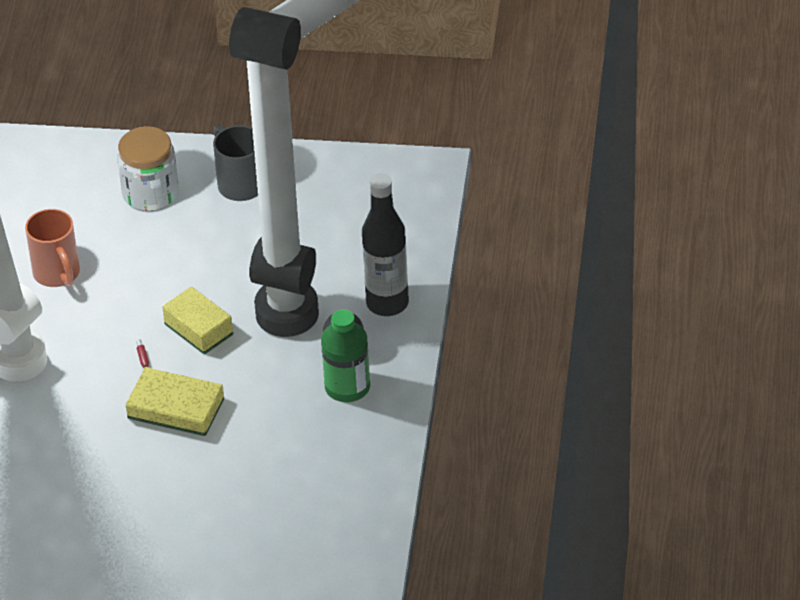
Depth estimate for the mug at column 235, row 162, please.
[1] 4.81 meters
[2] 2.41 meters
1

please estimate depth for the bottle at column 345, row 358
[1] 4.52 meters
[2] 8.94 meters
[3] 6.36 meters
1

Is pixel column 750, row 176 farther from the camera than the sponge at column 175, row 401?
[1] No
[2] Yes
2

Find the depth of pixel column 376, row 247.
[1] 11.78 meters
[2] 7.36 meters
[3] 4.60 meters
3

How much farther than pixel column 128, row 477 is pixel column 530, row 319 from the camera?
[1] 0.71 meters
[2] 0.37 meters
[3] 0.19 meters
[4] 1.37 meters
4

